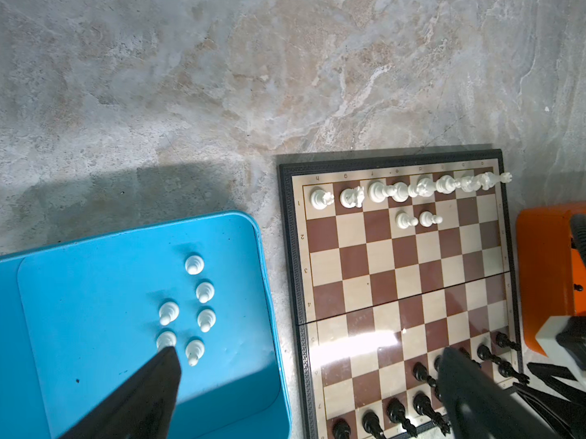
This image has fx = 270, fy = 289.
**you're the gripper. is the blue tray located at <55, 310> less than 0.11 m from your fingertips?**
No.

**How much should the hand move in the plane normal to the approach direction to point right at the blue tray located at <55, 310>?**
0.201 m left, 0.082 m down.

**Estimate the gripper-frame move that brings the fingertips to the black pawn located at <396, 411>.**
0.095 m right, 0.224 m down, 0.103 m forward.

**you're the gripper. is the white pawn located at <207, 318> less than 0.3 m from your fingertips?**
Yes.

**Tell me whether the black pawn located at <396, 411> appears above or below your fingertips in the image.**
Below.

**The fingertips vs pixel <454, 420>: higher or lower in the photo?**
Higher.

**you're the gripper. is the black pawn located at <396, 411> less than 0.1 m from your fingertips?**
No.

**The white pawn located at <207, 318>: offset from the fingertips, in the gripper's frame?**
0.088 m left, 0.108 m down, 0.115 m forward.

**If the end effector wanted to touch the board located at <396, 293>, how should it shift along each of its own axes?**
0.098 m right, 0.127 m down, 0.162 m forward.

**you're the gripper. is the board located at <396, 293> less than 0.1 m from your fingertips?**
No.

